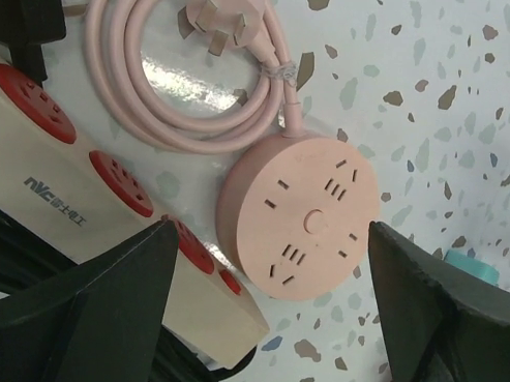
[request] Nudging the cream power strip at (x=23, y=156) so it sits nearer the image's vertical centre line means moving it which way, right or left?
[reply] right
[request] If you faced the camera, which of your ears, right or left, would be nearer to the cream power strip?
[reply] right
